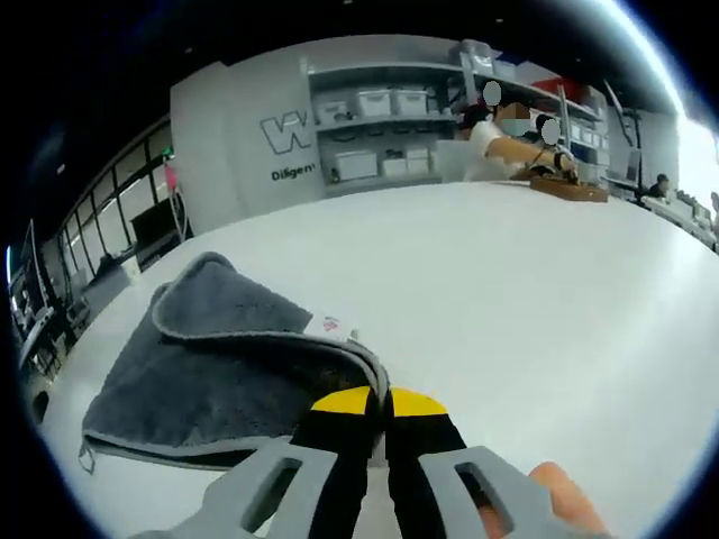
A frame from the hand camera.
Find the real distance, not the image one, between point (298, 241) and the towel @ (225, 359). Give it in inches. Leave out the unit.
14.1
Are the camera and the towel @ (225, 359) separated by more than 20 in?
no
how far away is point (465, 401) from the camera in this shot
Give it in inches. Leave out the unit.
5.2
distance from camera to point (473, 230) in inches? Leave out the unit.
16.1
